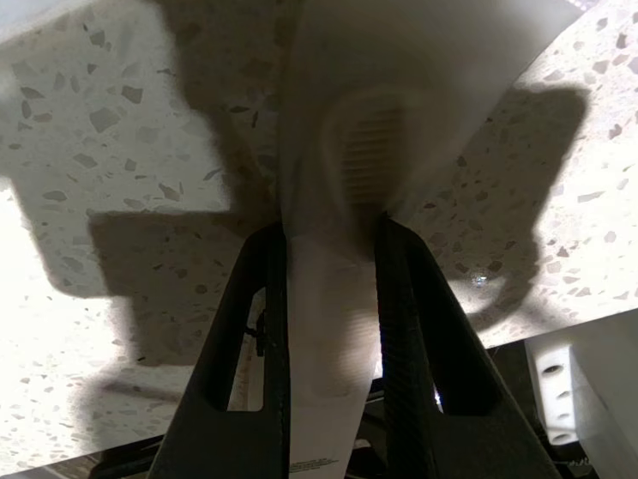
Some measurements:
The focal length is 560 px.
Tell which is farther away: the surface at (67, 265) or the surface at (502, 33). The surface at (67, 265).
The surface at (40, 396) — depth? Approximately 16.8 cm.
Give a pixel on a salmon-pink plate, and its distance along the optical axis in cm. The camera can't see the salmon-pink plate from here.
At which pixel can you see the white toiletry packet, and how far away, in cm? (375, 99), 11.3 cm
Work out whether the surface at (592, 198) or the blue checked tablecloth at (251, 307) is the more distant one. The camera can't see the blue checked tablecloth from here.
